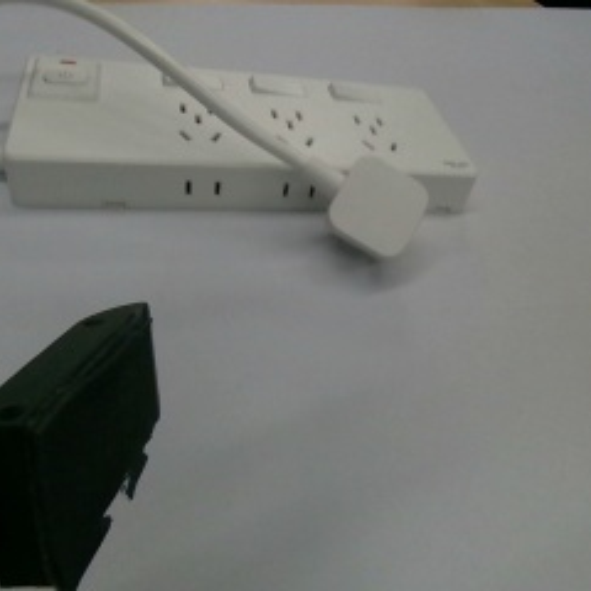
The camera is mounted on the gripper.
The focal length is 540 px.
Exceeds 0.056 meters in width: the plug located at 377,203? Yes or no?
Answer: No.
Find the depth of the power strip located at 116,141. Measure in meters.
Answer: 0.225 meters.
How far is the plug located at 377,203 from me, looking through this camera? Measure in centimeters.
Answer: 22.1 centimeters.
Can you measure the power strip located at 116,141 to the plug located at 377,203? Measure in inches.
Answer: 4.5 inches.
